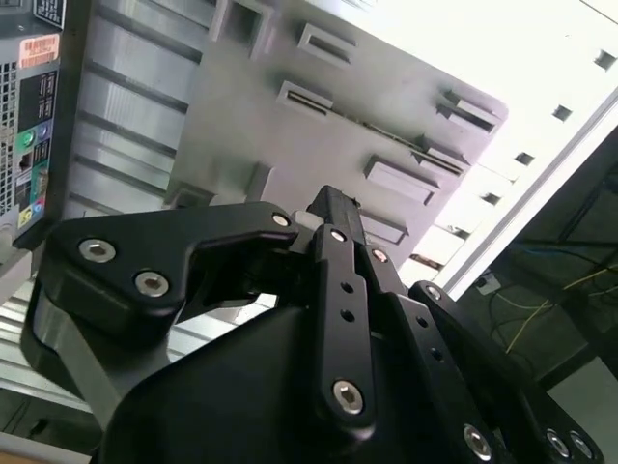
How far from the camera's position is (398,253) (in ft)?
1.127

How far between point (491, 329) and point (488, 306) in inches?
4.96

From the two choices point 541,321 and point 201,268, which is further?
point 541,321

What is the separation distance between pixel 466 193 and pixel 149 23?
0.273 metres

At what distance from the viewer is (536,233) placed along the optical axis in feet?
3.973

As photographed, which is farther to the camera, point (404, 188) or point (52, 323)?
point (404, 188)

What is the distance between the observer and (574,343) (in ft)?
5.095

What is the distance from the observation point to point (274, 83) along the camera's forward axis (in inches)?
10.71

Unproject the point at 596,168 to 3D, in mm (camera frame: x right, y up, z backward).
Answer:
(840, 176, -1101)

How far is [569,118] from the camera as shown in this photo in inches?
11.11

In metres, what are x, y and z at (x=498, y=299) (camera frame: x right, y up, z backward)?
(0.717, -0.263, -1.427)

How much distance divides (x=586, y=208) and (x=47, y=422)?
105.26 inches

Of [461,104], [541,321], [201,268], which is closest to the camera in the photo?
[201,268]

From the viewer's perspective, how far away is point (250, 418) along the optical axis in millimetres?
61

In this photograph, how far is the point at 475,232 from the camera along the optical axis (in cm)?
33.8

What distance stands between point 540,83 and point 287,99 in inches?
7.16

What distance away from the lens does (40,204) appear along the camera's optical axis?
30.9cm
